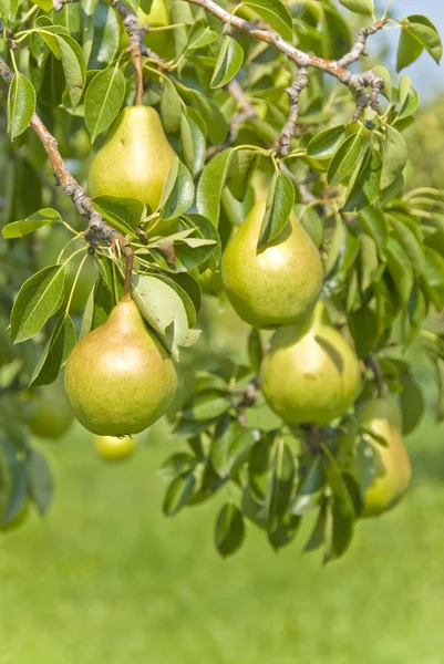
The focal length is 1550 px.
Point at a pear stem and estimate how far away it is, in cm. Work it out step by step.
Pixel: (127, 270)
Opposite edges: (126, 299), (128, 245)
Span in pixels = sqrt((128 - 126)**2 + (299 - 245)**2) = 54 px
Physical span ~ 3.3 cm
Distance from the camera = focal length * physical span / span in pixels = 1550 * 3.3 / 54 = 94.7 cm
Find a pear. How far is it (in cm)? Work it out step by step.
Pixel: (120, 375)
Opposite edges: (111, 435), (130, 299)
Span in pixels = sqrt((130 - 111)**2 + (435 - 299)**2) = 137 px
Physical span ~ 8.7 cm
Distance from the camera = focal length * physical span / span in pixels = 1550 * 8.7 / 137 = 98.4 cm
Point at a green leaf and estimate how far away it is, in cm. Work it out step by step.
Pixel: (279, 485)
Opposite edges: (274, 531), (282, 441)
Span in pixels = sqrt((282 - 274)**2 + (531 - 441)**2) = 90 px
Physical span ~ 7.9 cm
Distance from the camera = focal length * physical span / span in pixels = 1550 * 7.9 / 90 = 136.1 cm
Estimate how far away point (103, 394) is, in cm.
97.4
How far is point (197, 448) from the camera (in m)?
1.442
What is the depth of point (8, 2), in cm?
103.7
